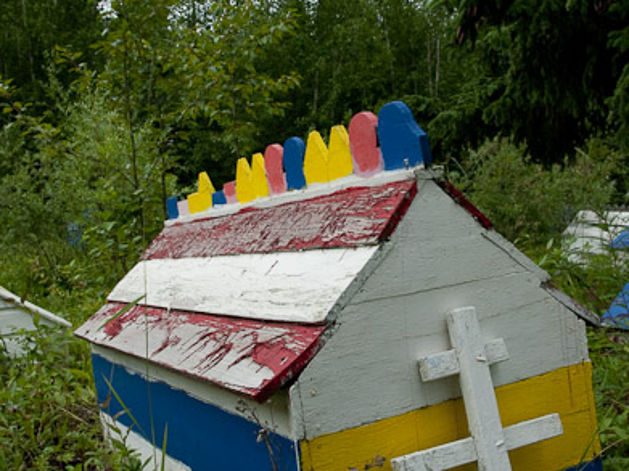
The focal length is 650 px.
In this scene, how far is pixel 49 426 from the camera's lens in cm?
278

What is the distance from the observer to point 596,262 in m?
4.72

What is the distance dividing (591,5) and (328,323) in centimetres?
299

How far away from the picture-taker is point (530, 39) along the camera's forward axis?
12.5 feet

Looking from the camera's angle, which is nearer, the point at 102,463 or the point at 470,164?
the point at 102,463

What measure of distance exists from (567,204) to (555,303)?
21.0 ft

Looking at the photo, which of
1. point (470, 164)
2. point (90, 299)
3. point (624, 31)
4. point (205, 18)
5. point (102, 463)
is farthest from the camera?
point (205, 18)

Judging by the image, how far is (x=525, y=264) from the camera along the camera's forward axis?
1.64 meters

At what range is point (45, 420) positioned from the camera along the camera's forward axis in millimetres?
2926

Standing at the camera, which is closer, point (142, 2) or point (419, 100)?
point (142, 2)

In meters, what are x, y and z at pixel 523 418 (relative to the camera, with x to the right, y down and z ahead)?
(0.53, 0.46, 1.64)

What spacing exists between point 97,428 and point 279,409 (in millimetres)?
1748

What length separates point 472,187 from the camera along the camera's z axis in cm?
715

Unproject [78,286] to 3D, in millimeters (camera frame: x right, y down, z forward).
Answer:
(-1710, 368, 4766)

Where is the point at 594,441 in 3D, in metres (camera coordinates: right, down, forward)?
(0.76, 0.56, 1.76)

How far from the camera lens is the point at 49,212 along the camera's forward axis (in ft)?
23.6

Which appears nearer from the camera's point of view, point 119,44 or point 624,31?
point 624,31

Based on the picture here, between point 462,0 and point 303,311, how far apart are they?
3097 mm

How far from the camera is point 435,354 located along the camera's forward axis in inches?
58.8

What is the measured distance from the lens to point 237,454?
5.31 ft

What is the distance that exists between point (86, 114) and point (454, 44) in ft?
26.7

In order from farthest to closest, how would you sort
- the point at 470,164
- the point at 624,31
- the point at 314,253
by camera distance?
1. the point at 470,164
2. the point at 624,31
3. the point at 314,253

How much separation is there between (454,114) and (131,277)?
2.89 metres
